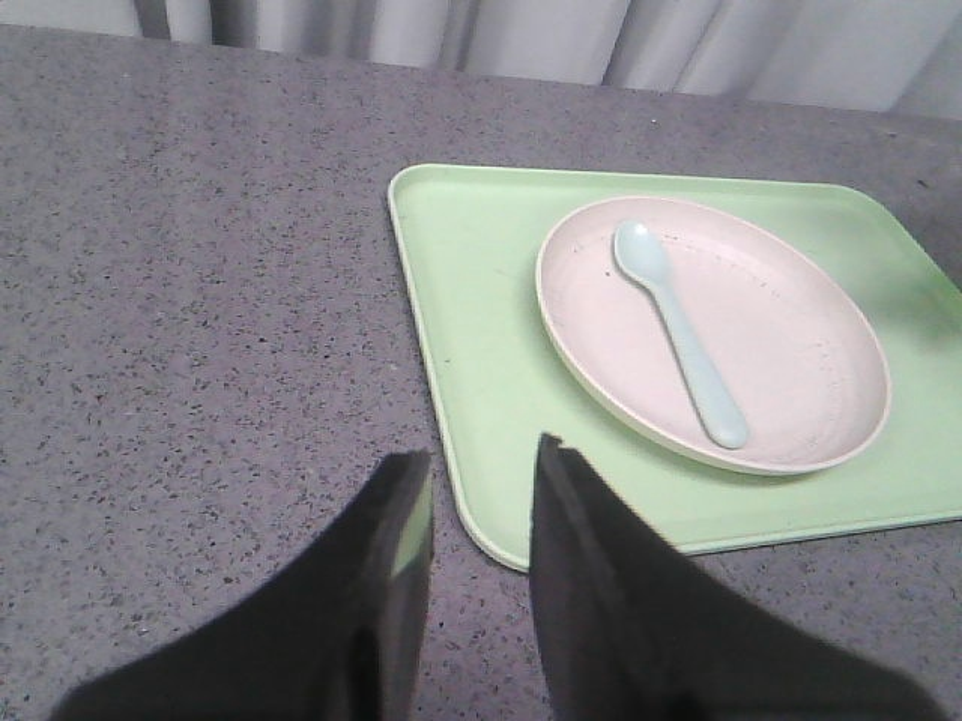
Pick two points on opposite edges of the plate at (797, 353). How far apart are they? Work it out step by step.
Real span ≈ 19.3 cm
Edges: (540, 251), (884, 423)
Apparent span = √((884 - 540)² + (423 - 251)²) = 385 px
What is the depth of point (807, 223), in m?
0.537
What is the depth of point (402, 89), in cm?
54.2
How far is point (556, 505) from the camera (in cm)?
10.2
